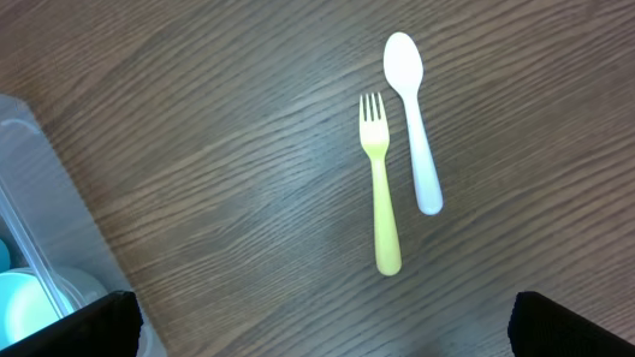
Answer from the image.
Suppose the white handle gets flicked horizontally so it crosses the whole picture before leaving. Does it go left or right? left
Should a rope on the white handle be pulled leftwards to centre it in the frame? yes
